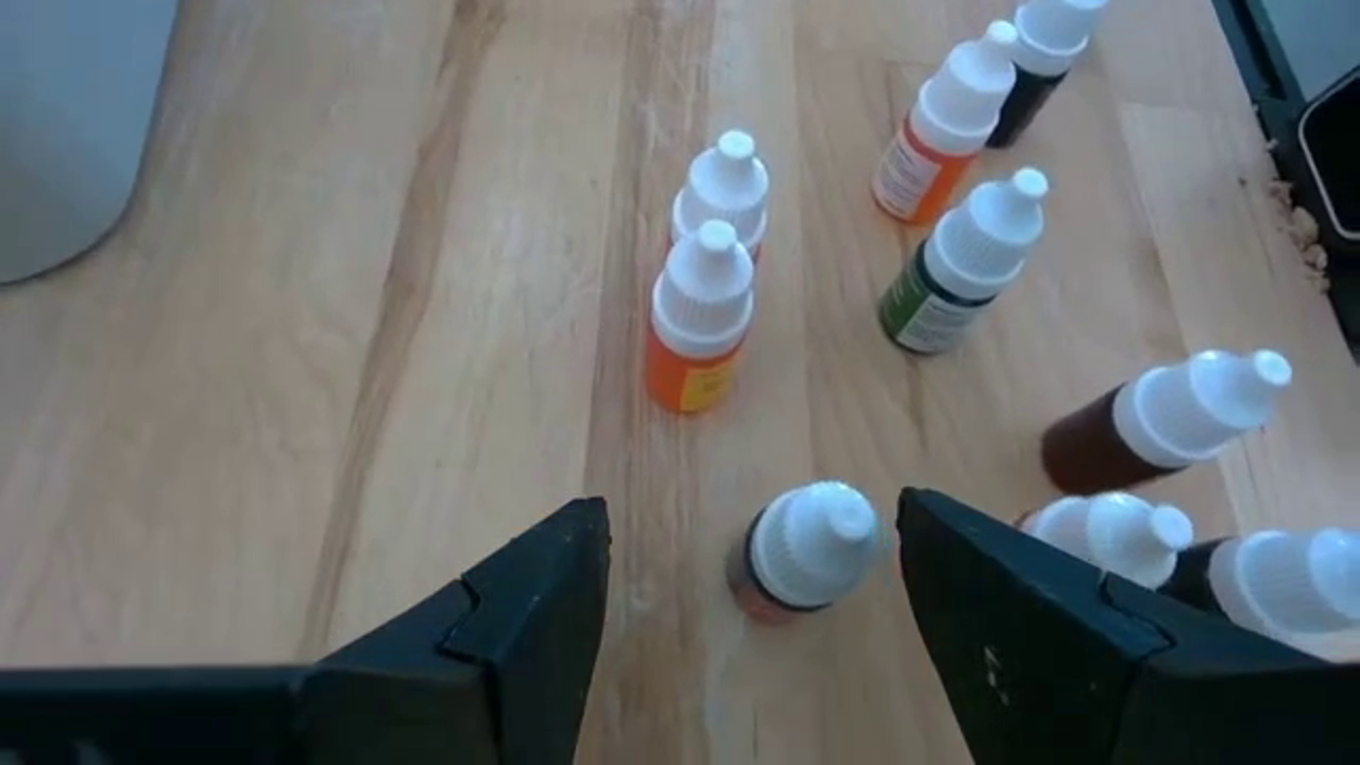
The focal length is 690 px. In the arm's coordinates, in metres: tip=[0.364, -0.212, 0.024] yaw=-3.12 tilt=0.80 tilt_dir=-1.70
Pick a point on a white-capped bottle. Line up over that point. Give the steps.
White-capped bottle: at (802, 547)
Where the gripper would land: (748, 510)
Gap right in the picture ~ 0.005 m
Gap up in the picture ~ -0.007 m
Picture right, in the arm's axes = (cos(yaw), sin(yaw)) = (cos(-3.12), sin(-3.12)) = (-1.000, -0.022)
Picture up, in the arm's axes = (-sin(yaw), cos(yaw)) = (0.022, -1.000)
Move = gap right * picture right + gap up * picture up = 0.005 * (-1.000, -0.022) + (-0.007) * (0.022, -1.000) = (-0.005, 0.007) m
Goal = tip + move = (0.364, -0.212) + (-0.005, 0.007) = (0.359, -0.205) m
Length of the move = sqrt((-0.005)**2 + 0.007**2) = 0.009 m
Already lined up (within 0.02 m)? 0.009 < 0.02, so yes
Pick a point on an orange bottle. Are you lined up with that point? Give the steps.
Orange bottle: at (698, 319)
Where the gripper would land: (748, 510)
Gap right in the picture ~ -0.009 m
Gap up in the picture ~ 0.031 m
Picture right, in the arm's axes = (cos(yaw), sin(yaw)) = (cos(-3.12), sin(-3.12)) = (-1.000, -0.022)
Picture up, in the arm's axes = (-sin(yaw), cos(yaw)) = (0.022, -1.000)
Move = gap right * picture right + gap up * picture up = -0.009 * (-1.000, -0.022) + 0.031 * (0.022, -1.000) = (0.010, -0.031) m
Goal = tip + move = (0.364, -0.212) + (0.010, -0.031) = (0.374, -0.243) m
Length of the move = sqrt(0.010**2 + (-0.031)**2) = 0.033 m
Lined up (within 0.02 m)? 0.033 >= 0.02, so no
